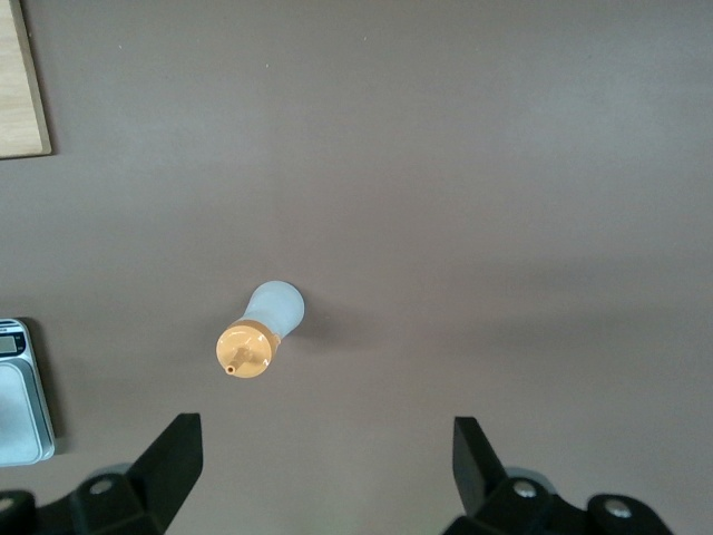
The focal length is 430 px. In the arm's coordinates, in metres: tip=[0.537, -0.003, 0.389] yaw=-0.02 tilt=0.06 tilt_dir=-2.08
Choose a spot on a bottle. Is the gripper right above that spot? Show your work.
Bottle: pixel (246, 348)
Where the gripper would land: (355, 265)
Offset right in the image: about -0.099 m
Offset up in the image: about -0.051 m
Image right, in the arm's axes = (cos(yaw), sin(yaw)) = (cos(-0.02), sin(-0.02)) = (1.000, -0.020)
Image up, in the arm's axes = (-sin(yaw), cos(yaw)) = (0.020, 1.000)
Move = offset right * image right + offset up * image up = -0.099 * (1.000, -0.020) + (-0.051) * (0.020, 1.000) = (-0.100, -0.049) m
New position = tip + move = (0.537, -0.003) + (-0.100, -0.049) = (0.437, -0.052) m
Distance to move = sqrt((-0.100)^2 + (-0.049)^2) = 0.111 m
Lined up (within 0.02 m)? 0.111 >= 0.02, so no
